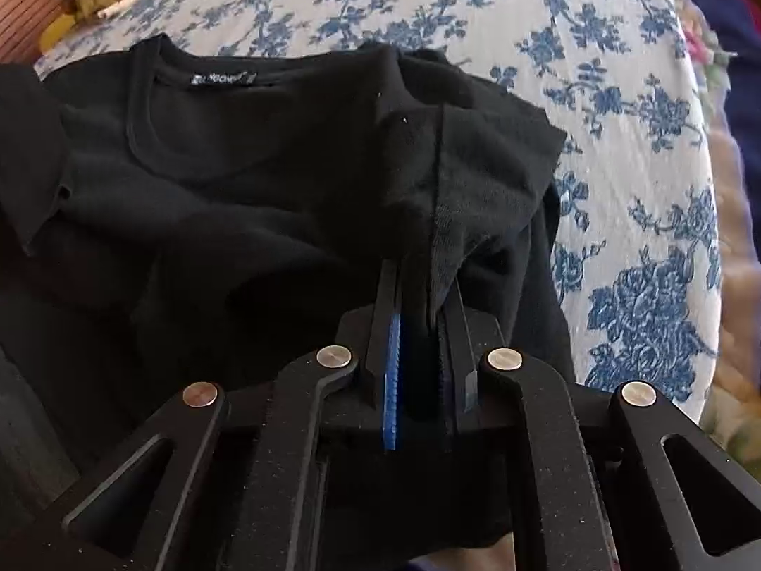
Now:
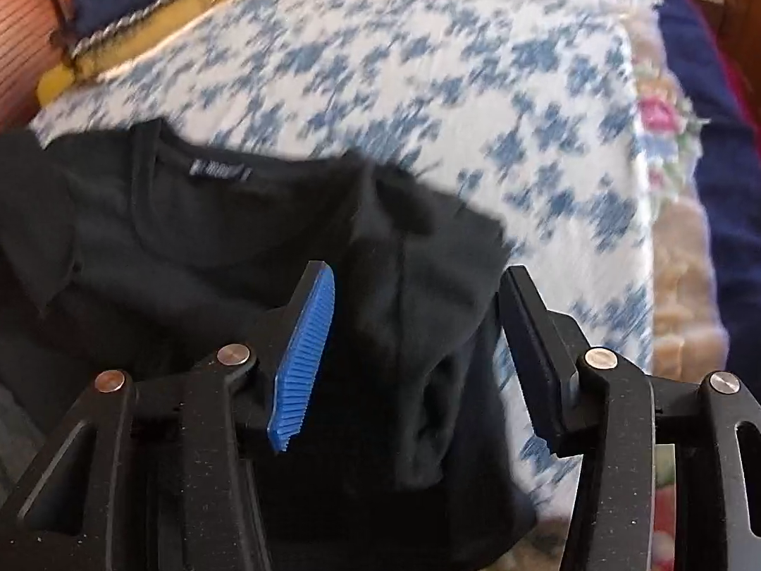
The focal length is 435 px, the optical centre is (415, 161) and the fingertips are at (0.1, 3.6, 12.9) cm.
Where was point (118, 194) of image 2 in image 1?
[114, 120]
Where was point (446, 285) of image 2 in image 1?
[493, 158]
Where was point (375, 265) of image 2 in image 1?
[408, 135]
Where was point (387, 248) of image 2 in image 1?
[422, 115]
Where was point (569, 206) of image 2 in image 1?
[617, 103]
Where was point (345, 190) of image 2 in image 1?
[363, 76]
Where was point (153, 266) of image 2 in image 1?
[147, 185]
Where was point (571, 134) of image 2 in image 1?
[611, 33]
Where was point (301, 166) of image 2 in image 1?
[312, 61]
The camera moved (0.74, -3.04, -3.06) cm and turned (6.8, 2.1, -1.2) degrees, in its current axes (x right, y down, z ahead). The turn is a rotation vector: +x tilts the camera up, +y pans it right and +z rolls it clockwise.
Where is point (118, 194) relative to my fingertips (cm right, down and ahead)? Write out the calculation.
Match in image 1: (114, 120)
Lens distortion: too large to triangulate
Depth by eye ≈ 27.3 cm
Right of the camera ≈ -22.6 cm
Down from the camera ≈ 2.5 cm
Offset = (right, down, depth) − fingertips = (-22.6, 2.5, 27.3) − (0.1, 3.6, 12.9) = (-22.7, -1.1, 14.4) cm
Between the fingers? no
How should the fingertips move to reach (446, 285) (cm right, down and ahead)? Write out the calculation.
Match in image 1: (493, 158)
Lens distortion: small
Without the rotation = (493, 158) rotated by (-6.8, -2.1, 1.2) degrees = (477, 211)
Shift in y = 211 − 285 = -74 px
Pixels from centre = 211 − 161 = 50 px
Depth = (focal length × move down − pixels from centre × move ahead) / shift = (435 × (-3.04) − 50 × (-3.06)) / (-74) = (-1322.4 − (-153)) / (-74) = -1169.4 / (-74) = 15.8 cm
Right of the camera = (x − centre x) × depth / focal length = (446 − 415) × 15.8 / 435 = 1.1 cm
Down from the camera = (y − centre y) × depth / focal length = (285 − 161) × 15.8 / 435 = 4.5 cm
Offset = (right, down, depth) − fingertips = (1.1, 4.5, 15.8) − (0.1, 3.6, 12.9) = (1.0, 0.9, 2.9) cm
Between the fingers? no
